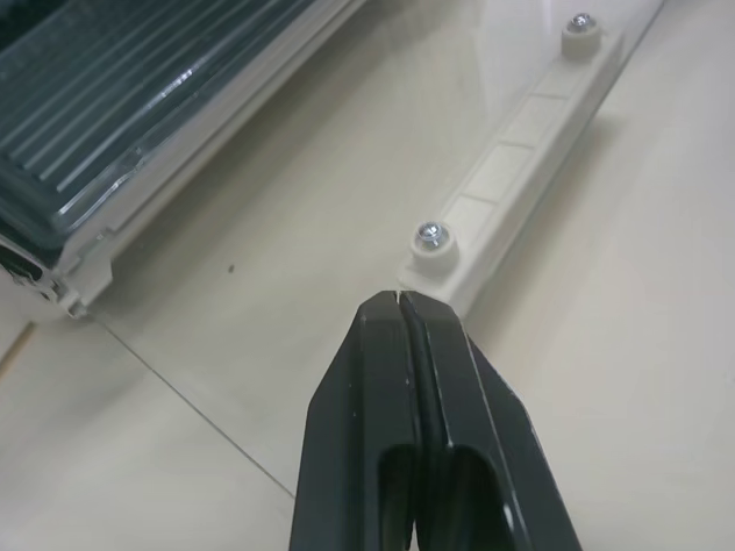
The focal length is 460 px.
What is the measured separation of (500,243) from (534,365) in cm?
3.9

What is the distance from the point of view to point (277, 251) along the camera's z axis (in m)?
0.206

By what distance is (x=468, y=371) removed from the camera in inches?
2.65

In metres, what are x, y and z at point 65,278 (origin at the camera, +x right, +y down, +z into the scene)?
(-0.114, 0.001, 0.172)

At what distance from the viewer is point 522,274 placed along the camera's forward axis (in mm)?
160

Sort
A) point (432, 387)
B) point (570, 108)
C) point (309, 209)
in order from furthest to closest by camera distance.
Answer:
point (309, 209), point (570, 108), point (432, 387)

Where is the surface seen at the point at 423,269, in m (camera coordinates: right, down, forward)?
(0.016, -0.002, 0.131)

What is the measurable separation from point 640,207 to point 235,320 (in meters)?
0.159

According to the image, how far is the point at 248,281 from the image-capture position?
20.1 cm

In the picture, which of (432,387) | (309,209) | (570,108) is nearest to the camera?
(432,387)

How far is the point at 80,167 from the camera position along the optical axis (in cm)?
18.3

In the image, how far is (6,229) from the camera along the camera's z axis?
0.531 feet

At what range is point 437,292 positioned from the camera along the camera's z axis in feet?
0.419

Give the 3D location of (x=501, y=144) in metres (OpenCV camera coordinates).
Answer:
(0.046, -0.045, 0.157)

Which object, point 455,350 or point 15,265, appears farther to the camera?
point 15,265

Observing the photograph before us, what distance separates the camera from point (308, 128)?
25.2 cm

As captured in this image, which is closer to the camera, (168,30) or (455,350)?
(455,350)

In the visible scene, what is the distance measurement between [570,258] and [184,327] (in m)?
0.156

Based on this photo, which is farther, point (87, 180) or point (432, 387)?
point (87, 180)

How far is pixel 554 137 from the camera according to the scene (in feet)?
0.498

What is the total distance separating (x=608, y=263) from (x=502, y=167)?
0.047 meters

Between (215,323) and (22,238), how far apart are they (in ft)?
0.246
